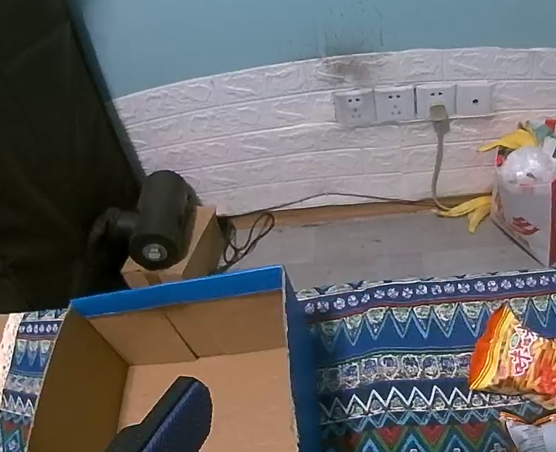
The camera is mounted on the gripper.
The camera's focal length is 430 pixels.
Taking depth into account, the spot at (160, 359) and the spot at (373, 254) are 639 mm apart.
The depth at the spot at (160, 359) is 433 mm.
Looking through the camera, the spot at (435, 41) is about 753 mm away.
The spot at (464, 181) lies at a distance from the spot at (310, 154) of about 372 mm.
Comparing the spot at (310, 154) with the spot at (190, 321), the nearer to the camera is the spot at (190, 321).
Between the spot at (172, 427) and the spot at (464, 181), the one that lies farther from the camera is the spot at (464, 181).
The actual distance between the spot at (435, 41) and the spot at (190, 321) is close to 692 mm.
The depth of the spot at (373, 254) is 964 mm.
